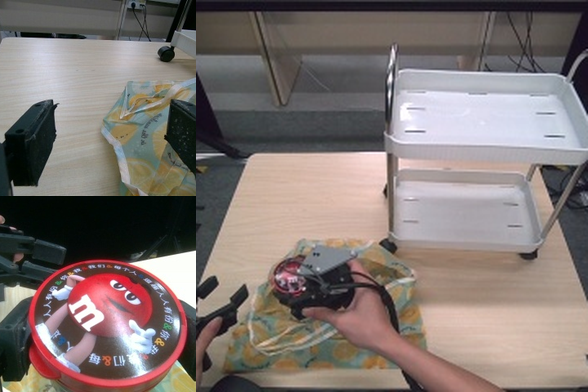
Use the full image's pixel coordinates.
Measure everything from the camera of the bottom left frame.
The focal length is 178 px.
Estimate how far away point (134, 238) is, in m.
1.265
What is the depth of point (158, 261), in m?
0.406
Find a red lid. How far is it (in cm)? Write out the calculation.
Pixel: (106, 321)
Opposite edges: (30, 323), (185, 323)
Apparent span = 185 − 30 = 155 px
Physical span ≈ 6.5 cm
Distance from the camera = focal length × physical span ÷ apparent span = 178 × 6.5 ÷ 155 = 7.5 cm
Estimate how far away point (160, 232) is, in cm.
132.2
